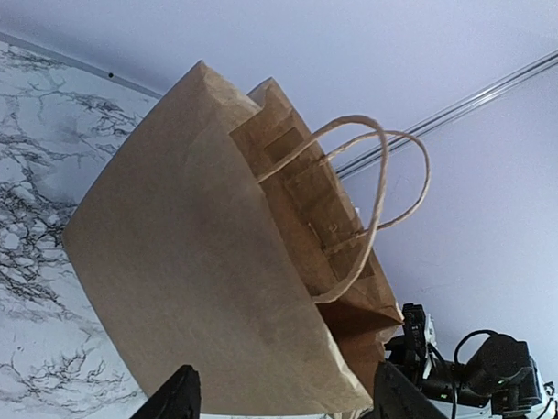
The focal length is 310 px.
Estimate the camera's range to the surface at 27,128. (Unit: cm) 34.0
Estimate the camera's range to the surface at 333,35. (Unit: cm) 55.3
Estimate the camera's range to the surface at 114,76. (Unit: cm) 51.7
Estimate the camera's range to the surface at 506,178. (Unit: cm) 68.0
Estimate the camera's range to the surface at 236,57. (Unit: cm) 56.8
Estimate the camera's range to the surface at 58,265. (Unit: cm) 31.9
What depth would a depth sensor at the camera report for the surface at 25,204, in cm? 30.9
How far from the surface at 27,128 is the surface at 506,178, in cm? 104.1
